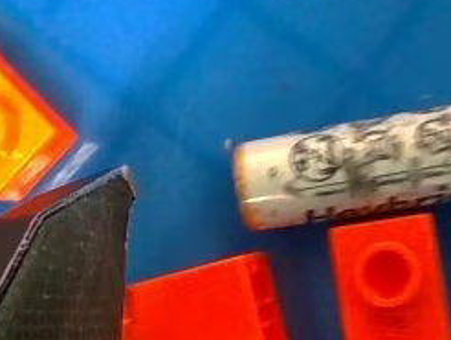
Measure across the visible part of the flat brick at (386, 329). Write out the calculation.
Physical span ≈ 1.6 cm
Opposite edges: (344, 337), (449, 319)
Span in the image = sqrt((449 - 344)^2 + (337 - 319)^2) = 107 px
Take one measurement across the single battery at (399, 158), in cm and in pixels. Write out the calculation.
Physical span ≈ 1.5 cm
Opposite edges: (392, 114), (408, 208)
Span in the image = sqrt((408 - 392)^2 + (208 - 114)^2) = 95 px
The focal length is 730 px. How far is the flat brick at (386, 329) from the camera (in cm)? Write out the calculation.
Distance = focal length * physical span / span in the image = 730 * 1.6 / 107 = 10.9 cm
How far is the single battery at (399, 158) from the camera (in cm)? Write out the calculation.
Distance = focal length * physical span / span in the image = 730 * 1.5 / 95 = 11.5 cm
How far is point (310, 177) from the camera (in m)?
0.11
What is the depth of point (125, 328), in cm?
11.0
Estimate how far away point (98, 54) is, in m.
0.13
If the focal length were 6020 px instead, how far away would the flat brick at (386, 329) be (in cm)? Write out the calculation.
Distance = focal length * physical span / span in the image = 6020 * 1.6 / 107 = 90.0 cm
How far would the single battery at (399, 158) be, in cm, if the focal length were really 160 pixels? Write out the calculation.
Distance = focal length * physical span / span in the image = 160 * 1.5 / 95 = 2.5 cm
